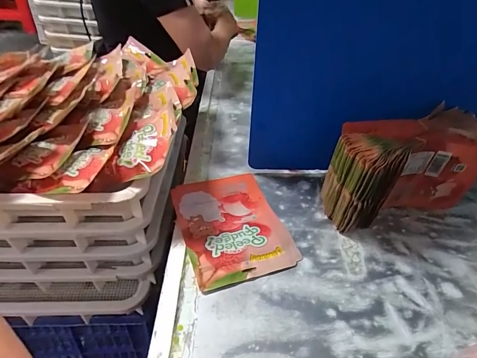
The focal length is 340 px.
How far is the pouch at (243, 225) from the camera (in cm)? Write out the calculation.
Opposite edges: (219, 178), (251, 279)
Real size ≈ 18.4 cm
Size in the image = √((251 - 219)² + (279 - 178)²) = 106 px
Distance from the camera = focal length × real size / size in the image = 340 × 18.4 / 106 = 59.0 cm
